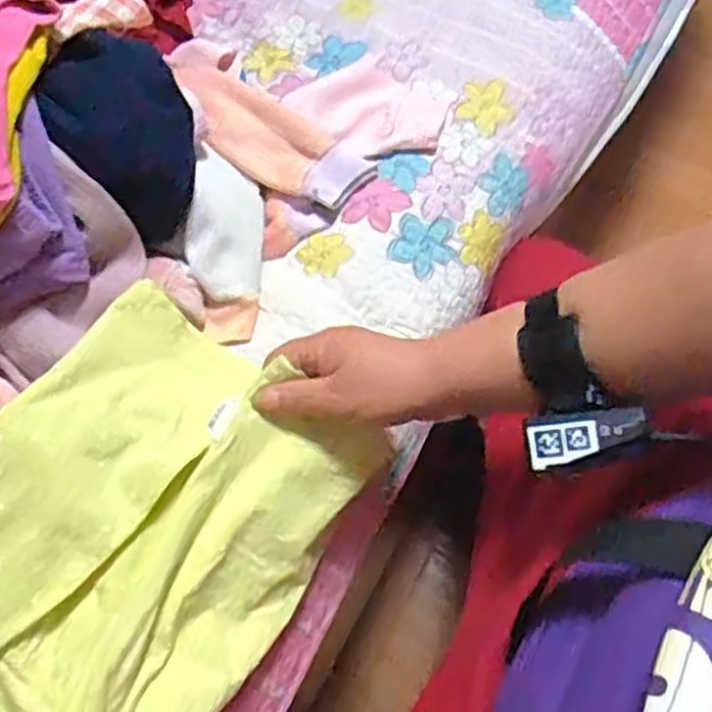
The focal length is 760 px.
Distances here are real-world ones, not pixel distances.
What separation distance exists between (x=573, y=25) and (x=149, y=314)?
49.6 centimetres

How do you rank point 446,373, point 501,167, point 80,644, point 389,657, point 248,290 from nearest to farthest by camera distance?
point 446,373 < point 80,644 < point 248,290 < point 501,167 < point 389,657

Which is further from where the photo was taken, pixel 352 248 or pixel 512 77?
pixel 512 77

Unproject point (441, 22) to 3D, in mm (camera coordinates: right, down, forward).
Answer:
(85, -334, 725)

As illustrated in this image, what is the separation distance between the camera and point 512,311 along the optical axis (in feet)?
1.509

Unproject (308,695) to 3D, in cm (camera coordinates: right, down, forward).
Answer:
(-5.4, 41.1, 99.7)

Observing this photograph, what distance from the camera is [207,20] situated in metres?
0.744

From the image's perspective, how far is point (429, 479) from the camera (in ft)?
3.383

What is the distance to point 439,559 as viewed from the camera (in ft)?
3.405

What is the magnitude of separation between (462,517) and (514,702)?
62.2 cm

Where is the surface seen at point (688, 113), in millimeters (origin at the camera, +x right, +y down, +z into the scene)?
(596, -435, 1285)

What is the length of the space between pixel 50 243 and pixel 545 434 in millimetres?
357

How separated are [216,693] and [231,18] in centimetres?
59.6

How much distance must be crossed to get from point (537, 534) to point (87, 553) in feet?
0.930

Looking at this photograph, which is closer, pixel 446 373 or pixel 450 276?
pixel 446 373

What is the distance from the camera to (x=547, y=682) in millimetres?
391

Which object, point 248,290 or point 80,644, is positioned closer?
point 80,644

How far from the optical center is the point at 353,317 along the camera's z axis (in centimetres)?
61.2

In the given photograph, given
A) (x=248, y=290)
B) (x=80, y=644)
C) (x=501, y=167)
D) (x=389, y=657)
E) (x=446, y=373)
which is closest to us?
(x=446, y=373)

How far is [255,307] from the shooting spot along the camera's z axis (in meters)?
0.602

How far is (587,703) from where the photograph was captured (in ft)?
1.165

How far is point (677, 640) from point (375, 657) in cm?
79.6

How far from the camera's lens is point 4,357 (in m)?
0.577
